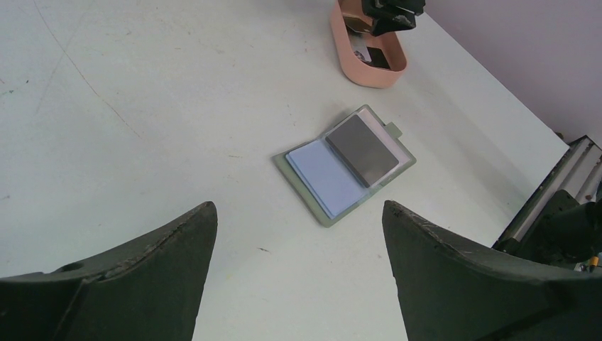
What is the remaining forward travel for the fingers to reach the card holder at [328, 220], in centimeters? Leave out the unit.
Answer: 9.6
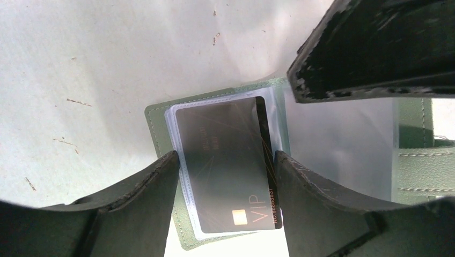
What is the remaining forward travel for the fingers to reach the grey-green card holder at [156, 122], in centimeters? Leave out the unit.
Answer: 1.7
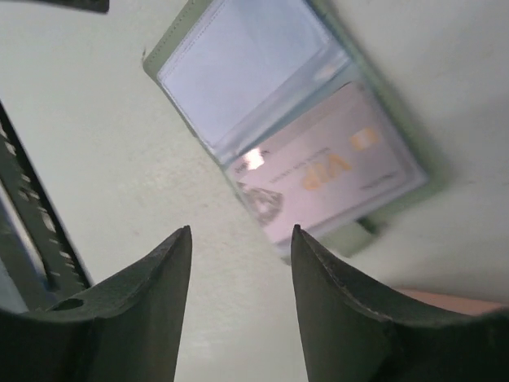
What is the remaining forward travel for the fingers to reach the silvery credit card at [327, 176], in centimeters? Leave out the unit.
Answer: 4.0
